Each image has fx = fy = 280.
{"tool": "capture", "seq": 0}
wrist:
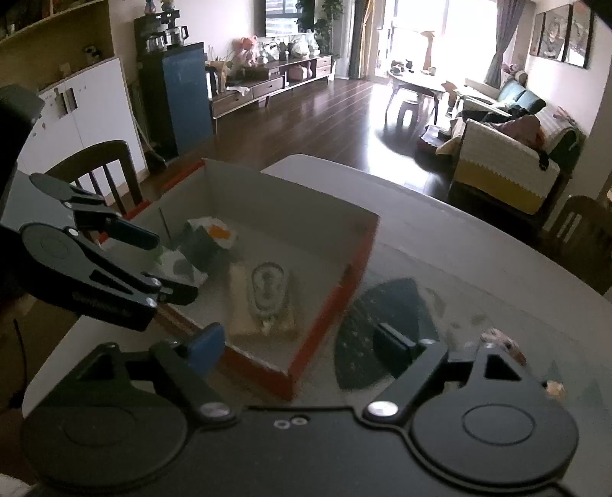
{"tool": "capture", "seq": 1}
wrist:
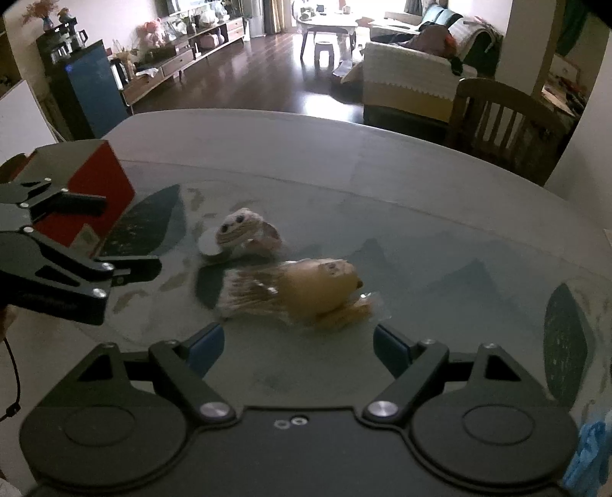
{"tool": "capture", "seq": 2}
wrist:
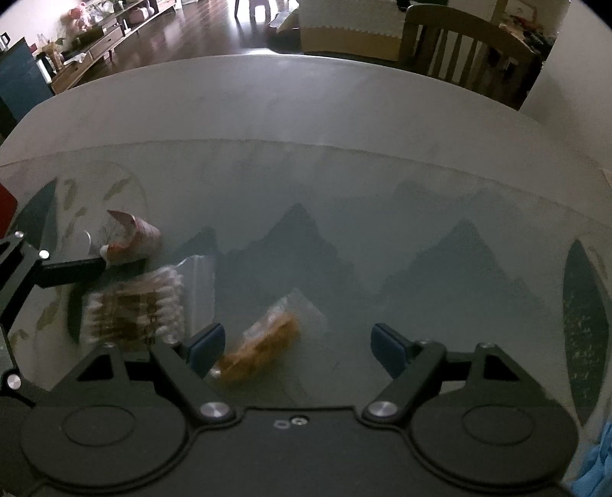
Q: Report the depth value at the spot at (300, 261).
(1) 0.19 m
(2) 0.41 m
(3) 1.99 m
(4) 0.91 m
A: (1) 0.19 m
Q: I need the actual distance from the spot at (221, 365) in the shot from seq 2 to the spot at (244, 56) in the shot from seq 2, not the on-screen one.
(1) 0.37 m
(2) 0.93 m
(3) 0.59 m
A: (1) 0.37 m
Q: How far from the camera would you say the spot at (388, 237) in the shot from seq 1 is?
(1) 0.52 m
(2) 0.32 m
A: (2) 0.32 m
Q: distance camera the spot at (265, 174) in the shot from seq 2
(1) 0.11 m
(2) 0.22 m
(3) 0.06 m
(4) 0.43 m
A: (2) 0.22 m
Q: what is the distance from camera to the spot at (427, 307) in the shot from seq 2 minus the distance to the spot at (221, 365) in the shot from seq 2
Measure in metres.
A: 0.03 m
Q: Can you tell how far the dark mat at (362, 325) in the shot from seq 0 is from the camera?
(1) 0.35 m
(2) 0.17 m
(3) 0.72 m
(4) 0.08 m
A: (1) 0.35 m
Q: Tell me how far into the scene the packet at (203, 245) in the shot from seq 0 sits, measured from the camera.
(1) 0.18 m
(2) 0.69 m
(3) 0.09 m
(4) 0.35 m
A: (4) 0.35 m
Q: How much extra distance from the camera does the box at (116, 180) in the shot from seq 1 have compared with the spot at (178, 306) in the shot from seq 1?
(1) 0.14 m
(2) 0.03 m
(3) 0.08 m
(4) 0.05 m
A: (4) 0.05 m
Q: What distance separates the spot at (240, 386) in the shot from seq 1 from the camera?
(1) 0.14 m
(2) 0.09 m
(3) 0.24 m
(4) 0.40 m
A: (3) 0.24 m
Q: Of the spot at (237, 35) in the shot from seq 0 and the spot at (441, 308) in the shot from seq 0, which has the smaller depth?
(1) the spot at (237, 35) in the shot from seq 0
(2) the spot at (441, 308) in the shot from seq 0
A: (2) the spot at (441, 308) in the shot from seq 0
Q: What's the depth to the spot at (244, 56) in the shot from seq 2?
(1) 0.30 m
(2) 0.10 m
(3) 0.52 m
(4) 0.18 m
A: (1) 0.30 m
